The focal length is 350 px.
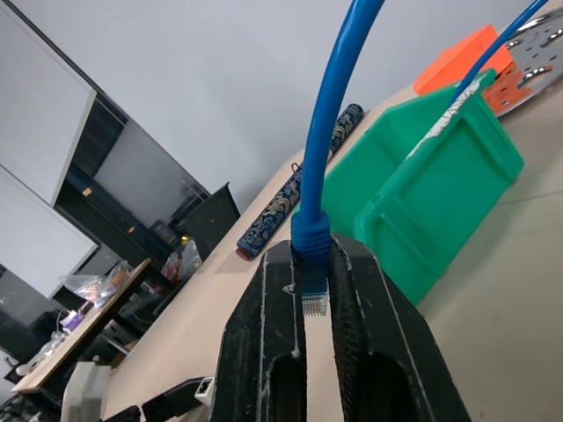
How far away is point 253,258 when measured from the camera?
0.558m

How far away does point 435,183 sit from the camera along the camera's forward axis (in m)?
0.219

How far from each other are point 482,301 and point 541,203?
7.5cm

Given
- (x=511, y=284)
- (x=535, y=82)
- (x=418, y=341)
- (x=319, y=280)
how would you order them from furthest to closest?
(x=535, y=82) > (x=511, y=284) > (x=319, y=280) > (x=418, y=341)

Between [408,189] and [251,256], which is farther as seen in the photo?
[251,256]

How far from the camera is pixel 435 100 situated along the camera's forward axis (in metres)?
0.296

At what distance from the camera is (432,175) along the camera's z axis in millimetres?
218

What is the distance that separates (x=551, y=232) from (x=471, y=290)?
0.053m

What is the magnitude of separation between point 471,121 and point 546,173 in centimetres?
6.1

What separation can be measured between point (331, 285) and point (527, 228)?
0.590ft

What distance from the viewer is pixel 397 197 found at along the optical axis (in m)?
0.207

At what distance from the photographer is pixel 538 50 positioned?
327mm

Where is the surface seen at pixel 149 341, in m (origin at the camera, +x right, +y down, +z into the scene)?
(-0.243, 0.249, 0.662)

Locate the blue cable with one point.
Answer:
(339,105)

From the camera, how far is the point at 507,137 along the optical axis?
0.762 ft

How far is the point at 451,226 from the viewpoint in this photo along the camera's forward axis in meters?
0.227

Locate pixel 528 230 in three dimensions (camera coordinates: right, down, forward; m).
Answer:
(0.148, 0.011, 0.202)

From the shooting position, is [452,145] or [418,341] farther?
[452,145]
